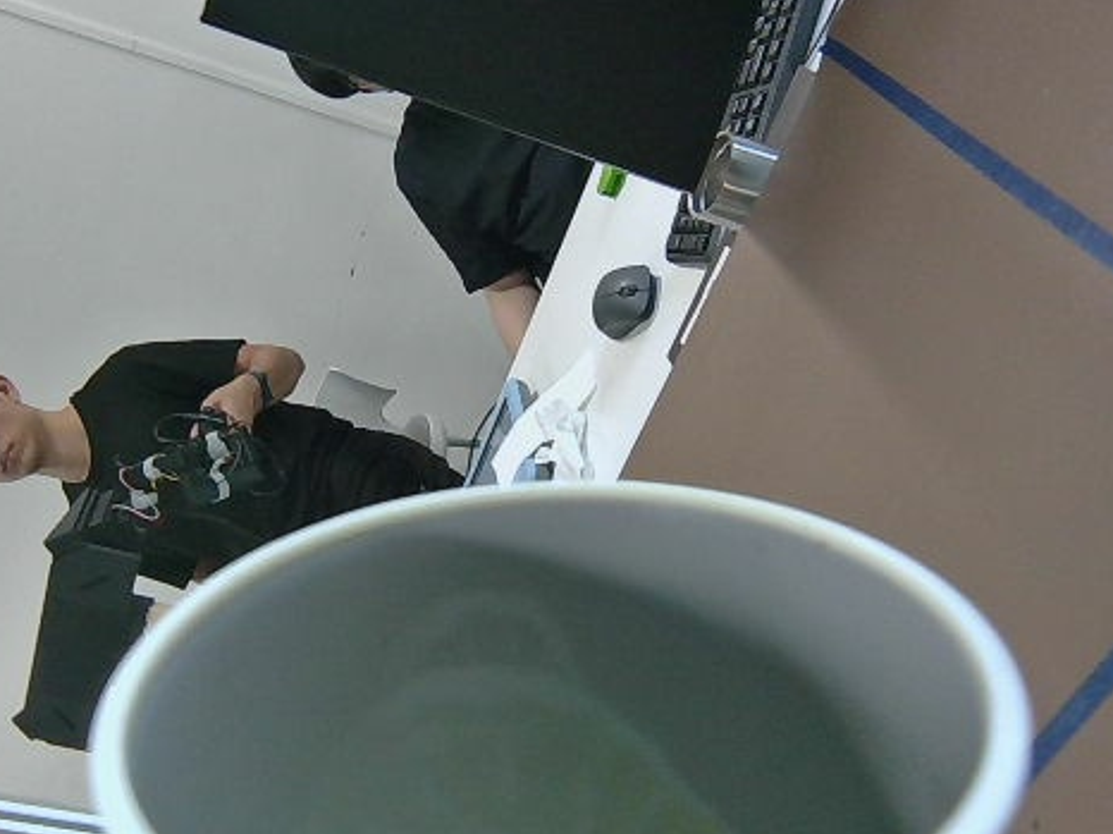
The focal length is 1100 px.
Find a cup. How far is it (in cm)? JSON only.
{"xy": [540, 751], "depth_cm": 14.2}
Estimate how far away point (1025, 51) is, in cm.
47.5
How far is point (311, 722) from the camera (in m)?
0.131
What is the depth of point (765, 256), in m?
0.666
